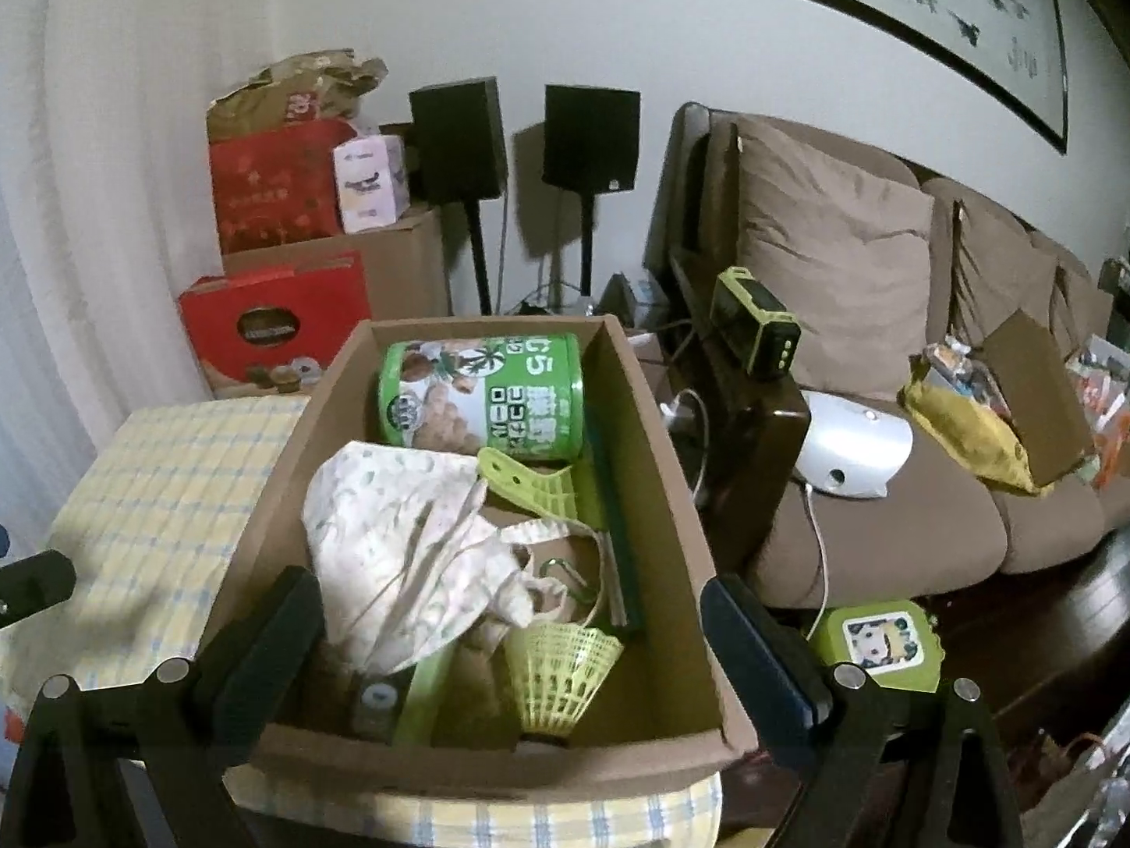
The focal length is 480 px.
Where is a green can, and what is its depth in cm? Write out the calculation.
Position in the image: (484, 401)
Endpoints: (375, 406), (583, 397)
Apparent size = √((583 − 375)² + (406 − 397)²) = 208 px
Actual size ≈ 14.7 cm
Distance from the camera = focal length × actual size ÷ apparent size = 480 × 14.7 ÷ 208 = 33.9 cm
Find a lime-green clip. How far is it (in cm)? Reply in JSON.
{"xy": [531, 483], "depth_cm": 36.3}
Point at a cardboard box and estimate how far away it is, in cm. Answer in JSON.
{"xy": [679, 541], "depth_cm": 22.0}
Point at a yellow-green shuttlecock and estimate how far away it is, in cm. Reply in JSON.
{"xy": [562, 674], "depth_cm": 21.7}
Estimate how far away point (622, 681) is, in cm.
24.7
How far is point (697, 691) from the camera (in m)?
0.18
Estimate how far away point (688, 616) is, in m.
0.20
